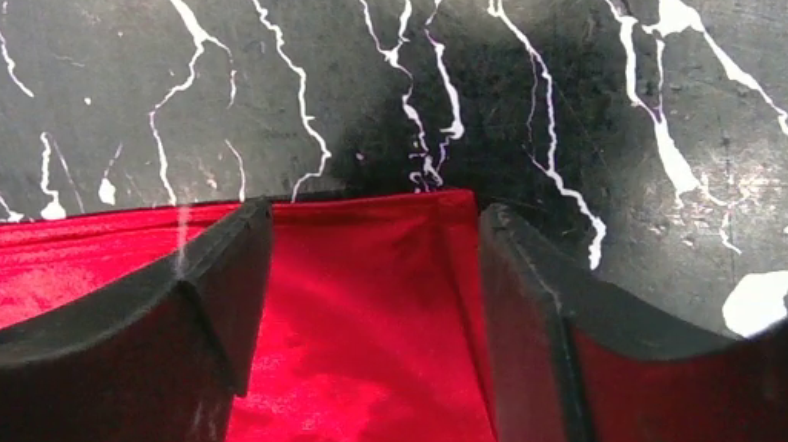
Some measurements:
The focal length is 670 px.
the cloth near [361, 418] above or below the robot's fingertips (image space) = below
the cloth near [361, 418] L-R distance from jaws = left: 0.4 centimetres
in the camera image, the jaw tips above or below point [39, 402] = above
